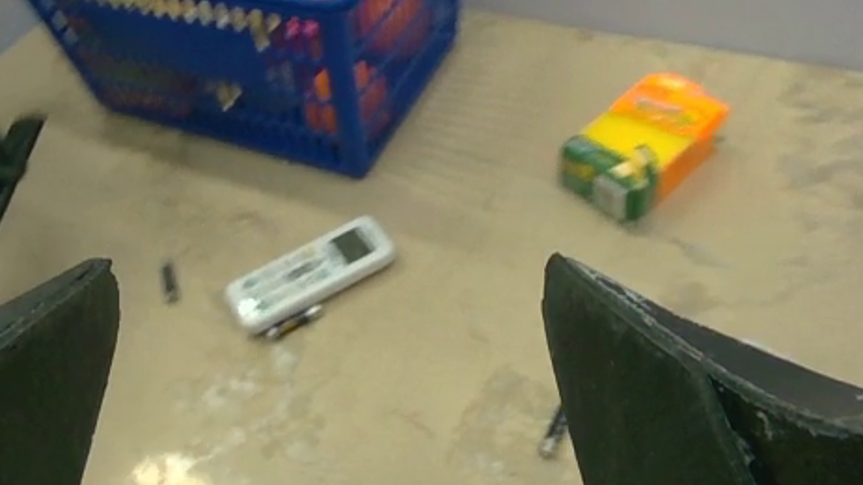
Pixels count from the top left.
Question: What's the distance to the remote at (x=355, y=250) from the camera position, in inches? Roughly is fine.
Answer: It's about 23 inches away.

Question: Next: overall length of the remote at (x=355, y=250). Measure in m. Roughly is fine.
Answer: 0.13 metres end to end.

